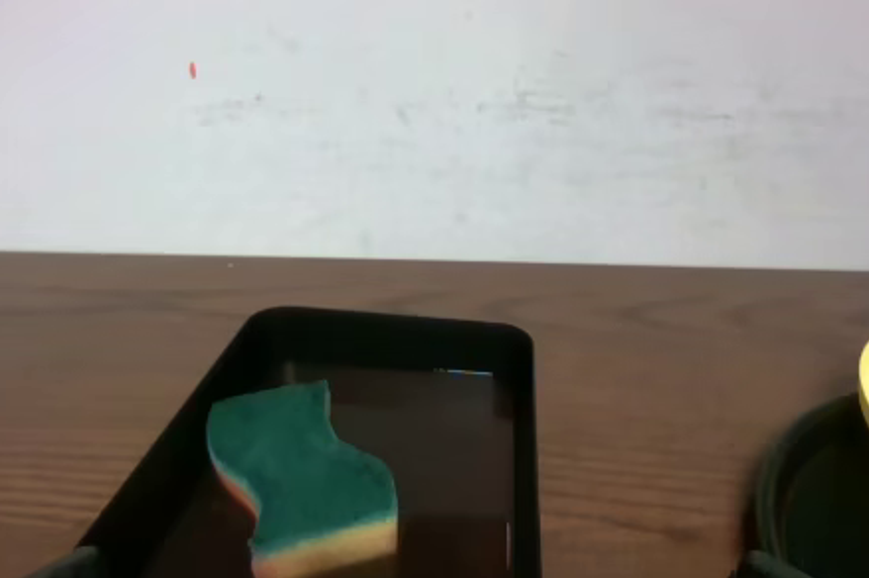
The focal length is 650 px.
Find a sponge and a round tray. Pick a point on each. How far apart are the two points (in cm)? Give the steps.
Sponge: pixel (313, 487), depth: about 30.9 cm
Round tray: pixel (846, 513), depth: about 33.6 cm
Difference in the image plane: about 27.6 cm
Depth difference = 33.6 - 30.9 = 2.7 cm
Total distance = sqrt(difference in the image plane^2 + depth difference^2) = sqrt(27.6^2 + 2.7^2) = 27.7 cm
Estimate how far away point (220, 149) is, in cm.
56.2
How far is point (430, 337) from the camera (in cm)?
43.0
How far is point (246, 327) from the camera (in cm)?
41.3
